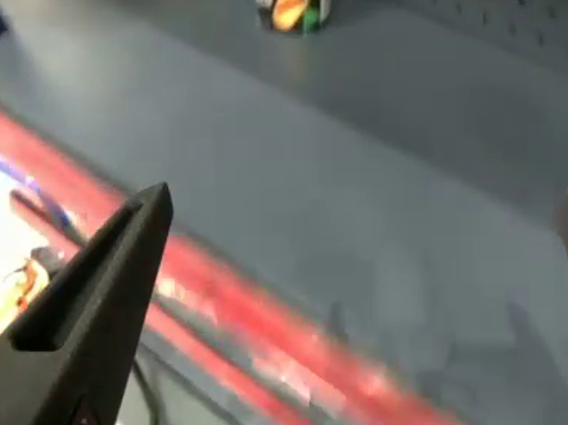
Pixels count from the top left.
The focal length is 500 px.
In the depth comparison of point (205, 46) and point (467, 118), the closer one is point (467, 118).
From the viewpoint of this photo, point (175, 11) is four hundred forty-six millimetres away.
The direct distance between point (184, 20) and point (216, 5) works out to thirty-two millimetres.
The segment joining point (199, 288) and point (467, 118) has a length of two hundred twenty-four millimetres.
